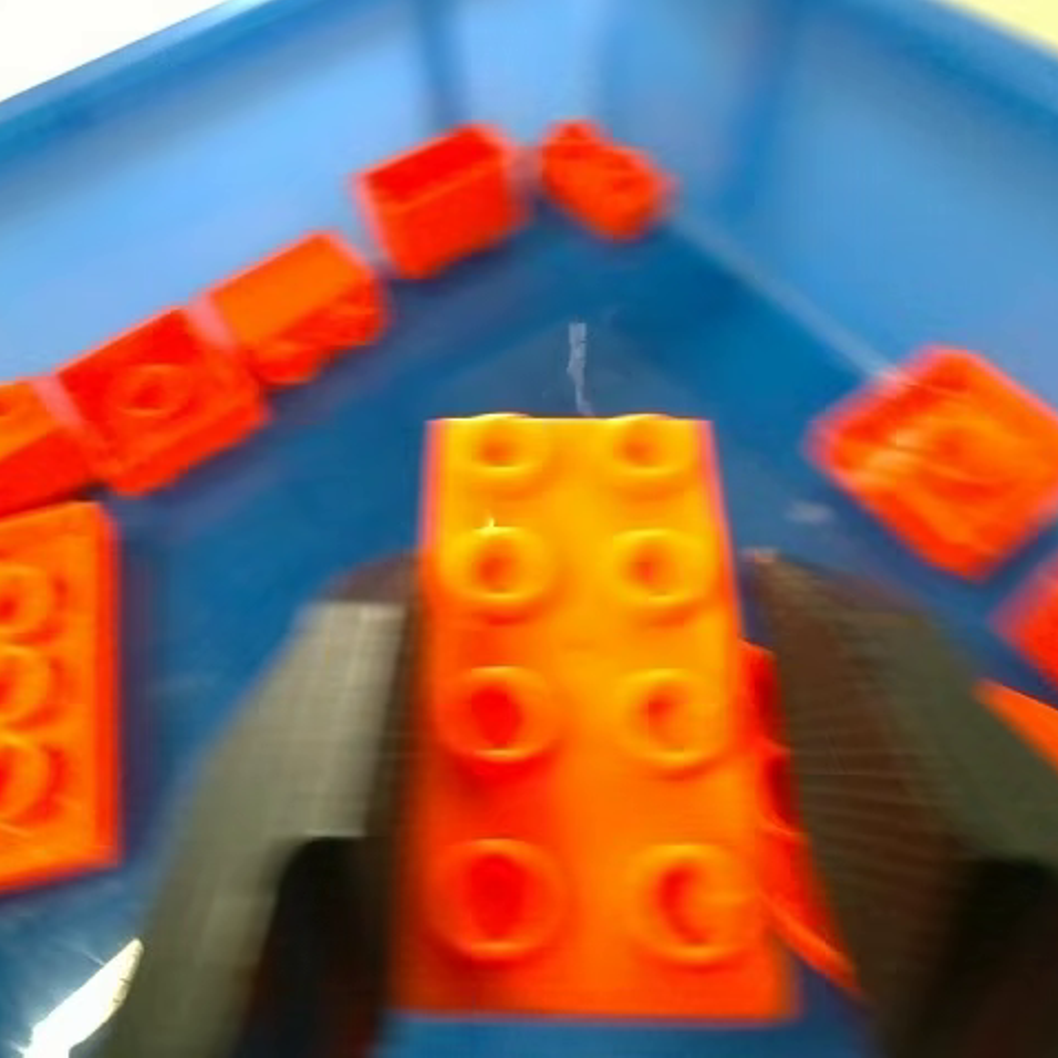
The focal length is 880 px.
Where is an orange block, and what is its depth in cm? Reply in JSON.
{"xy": [581, 704], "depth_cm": 9.1}
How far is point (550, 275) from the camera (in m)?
0.193
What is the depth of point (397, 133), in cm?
20.0
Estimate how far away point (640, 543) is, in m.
0.102
